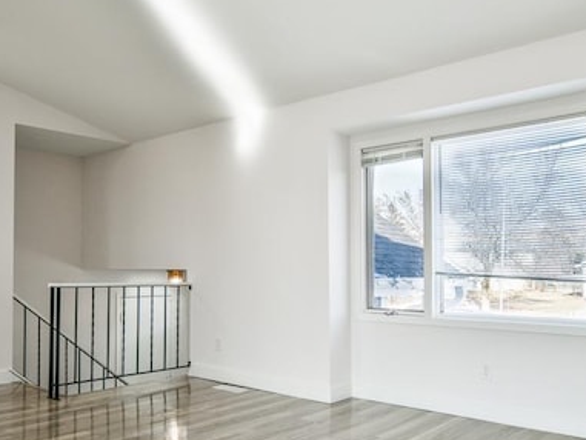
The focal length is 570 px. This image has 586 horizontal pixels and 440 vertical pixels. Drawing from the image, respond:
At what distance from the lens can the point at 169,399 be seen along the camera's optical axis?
473 cm

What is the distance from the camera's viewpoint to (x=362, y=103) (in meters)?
4.65

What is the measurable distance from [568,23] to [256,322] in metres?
3.32

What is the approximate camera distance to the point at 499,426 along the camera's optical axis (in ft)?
13.0

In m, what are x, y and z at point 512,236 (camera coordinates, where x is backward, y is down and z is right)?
(-4.25, 0.12, 1.59)

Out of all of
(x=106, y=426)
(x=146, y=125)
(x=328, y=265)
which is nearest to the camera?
(x=106, y=426)

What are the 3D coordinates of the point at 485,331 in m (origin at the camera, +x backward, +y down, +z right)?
(-4.22, 0.82, 1.40)

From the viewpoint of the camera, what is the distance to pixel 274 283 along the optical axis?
202 inches

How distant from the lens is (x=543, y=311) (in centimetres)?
409

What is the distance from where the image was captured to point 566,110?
157 inches

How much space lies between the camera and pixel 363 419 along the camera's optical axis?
4140 mm

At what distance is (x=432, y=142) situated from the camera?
4.63 m

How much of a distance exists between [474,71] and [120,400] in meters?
3.74

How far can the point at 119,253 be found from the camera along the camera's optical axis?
664 centimetres

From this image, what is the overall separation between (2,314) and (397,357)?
3.67 m

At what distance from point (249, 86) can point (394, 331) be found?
7.73ft

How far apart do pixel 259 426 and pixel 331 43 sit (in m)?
2.71

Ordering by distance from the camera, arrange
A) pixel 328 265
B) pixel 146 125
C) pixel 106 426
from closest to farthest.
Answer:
pixel 106 426, pixel 328 265, pixel 146 125

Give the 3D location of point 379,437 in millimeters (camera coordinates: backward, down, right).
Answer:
(-3691, 1422, 561)

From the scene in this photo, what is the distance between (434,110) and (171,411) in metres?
3.01

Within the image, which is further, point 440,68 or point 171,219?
point 171,219

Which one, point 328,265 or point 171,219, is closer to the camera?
point 328,265

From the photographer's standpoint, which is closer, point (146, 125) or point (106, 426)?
point (106, 426)
